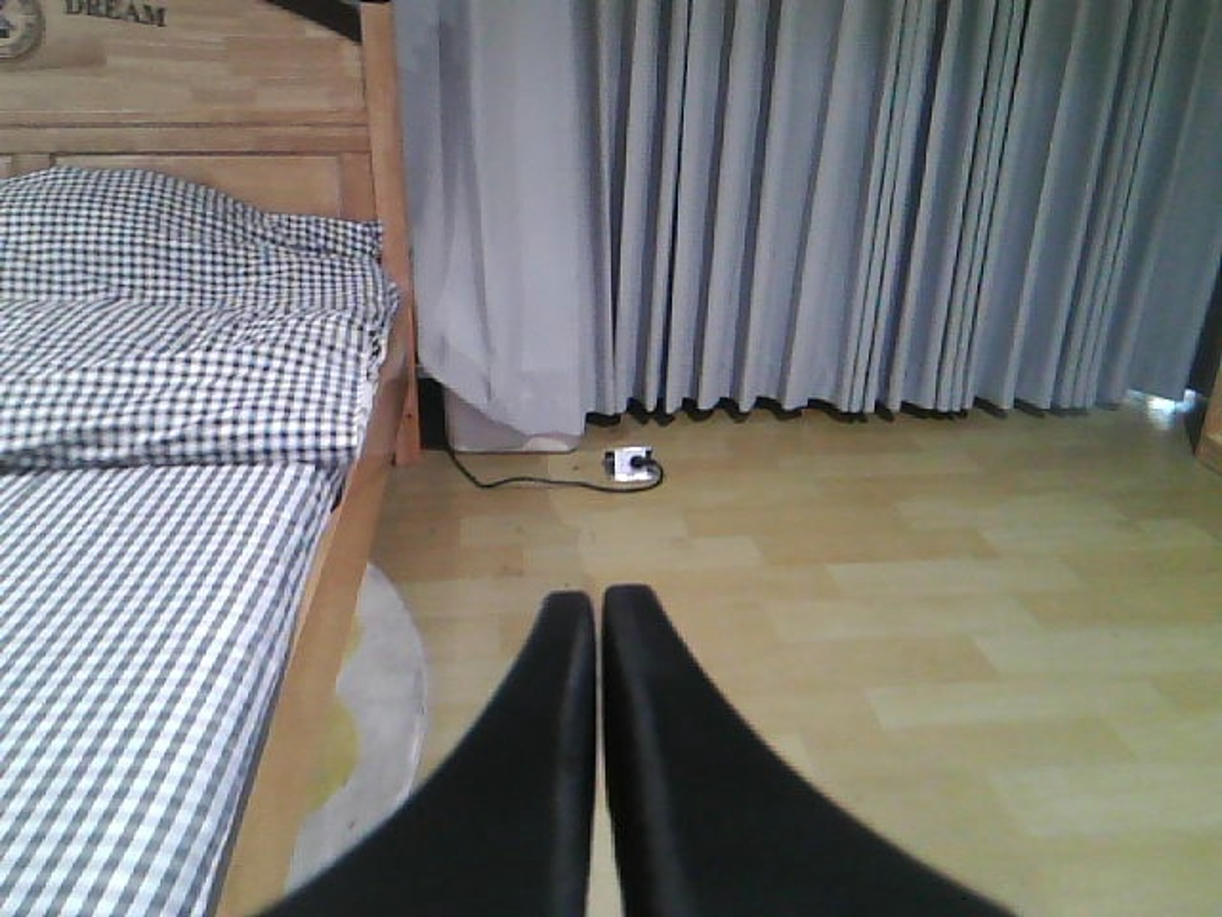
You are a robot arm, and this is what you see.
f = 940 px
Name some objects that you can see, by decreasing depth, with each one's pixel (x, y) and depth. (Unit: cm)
gray curtain: [850, 205], 240.3 cm
white power strip: [632, 463], 229.5 cm
wooden bed: [268, 106], 196.1 cm
round gray rug: [377, 726], 145.3 cm
checkered bedsheet: [146, 614], 91.3 cm

